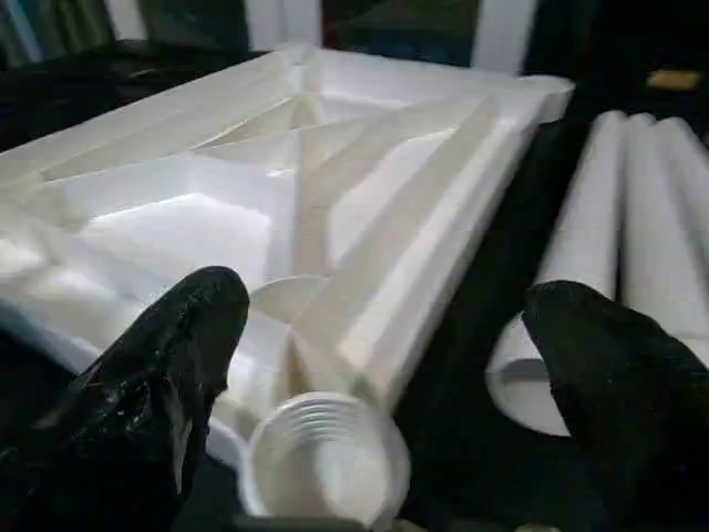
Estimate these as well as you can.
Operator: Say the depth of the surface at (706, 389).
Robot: Looks like 2.3 inches.
